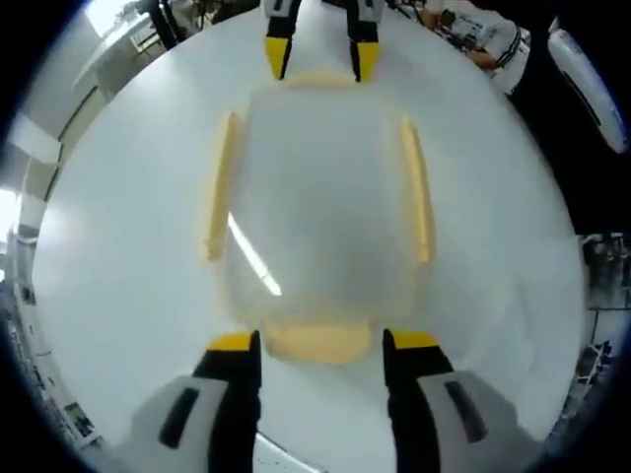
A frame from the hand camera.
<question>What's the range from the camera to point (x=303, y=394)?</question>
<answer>around 5.0 inches</answer>
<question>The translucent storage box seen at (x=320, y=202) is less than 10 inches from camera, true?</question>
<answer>yep</answer>
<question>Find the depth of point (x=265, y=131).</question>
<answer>around 6.1 inches</answer>
